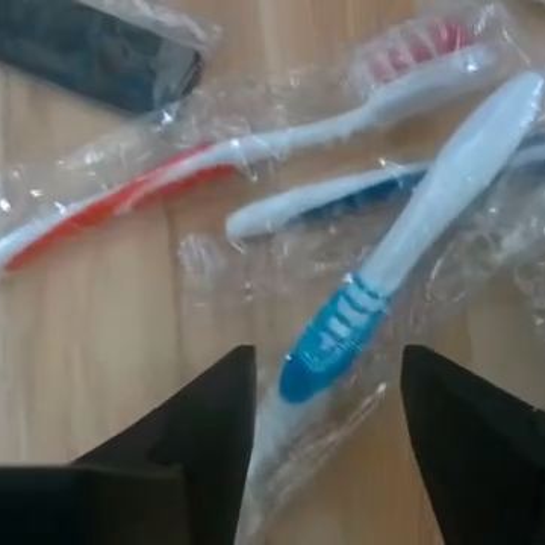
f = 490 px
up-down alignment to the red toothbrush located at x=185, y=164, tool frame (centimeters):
up 3.8
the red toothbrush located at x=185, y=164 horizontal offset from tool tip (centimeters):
left 4.1
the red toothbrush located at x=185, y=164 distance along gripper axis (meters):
0.046
